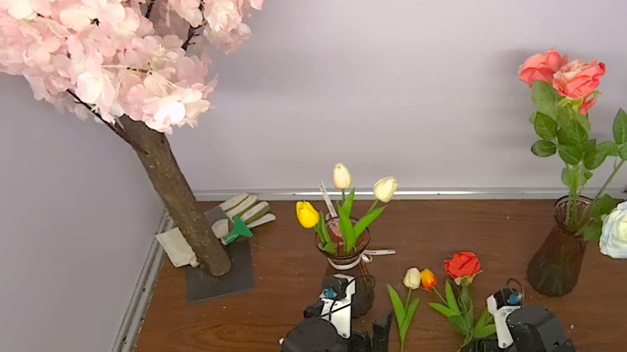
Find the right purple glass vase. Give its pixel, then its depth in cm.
(554, 266), 97.8 cm
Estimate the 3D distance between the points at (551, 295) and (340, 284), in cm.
53.4
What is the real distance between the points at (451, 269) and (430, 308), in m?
0.093
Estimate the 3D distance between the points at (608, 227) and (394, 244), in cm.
51.5
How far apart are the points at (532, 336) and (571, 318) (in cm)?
41.0
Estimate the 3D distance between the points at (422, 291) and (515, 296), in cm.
30.5
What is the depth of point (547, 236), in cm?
97.6
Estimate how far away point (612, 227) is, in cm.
71.6
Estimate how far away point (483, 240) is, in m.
1.149
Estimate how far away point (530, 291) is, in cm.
105.7
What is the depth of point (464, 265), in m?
1.020
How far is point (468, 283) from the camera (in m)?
1.026
